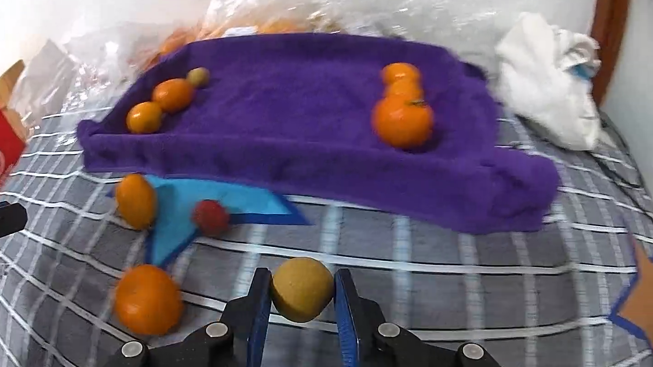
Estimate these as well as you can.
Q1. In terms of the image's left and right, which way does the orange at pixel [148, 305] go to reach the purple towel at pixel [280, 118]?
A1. Right

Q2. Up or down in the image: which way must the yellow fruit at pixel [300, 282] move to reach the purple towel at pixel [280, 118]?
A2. Up

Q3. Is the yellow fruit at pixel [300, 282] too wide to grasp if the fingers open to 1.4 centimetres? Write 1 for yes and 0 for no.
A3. 1

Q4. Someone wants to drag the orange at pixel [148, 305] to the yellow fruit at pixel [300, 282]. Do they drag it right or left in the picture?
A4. Right

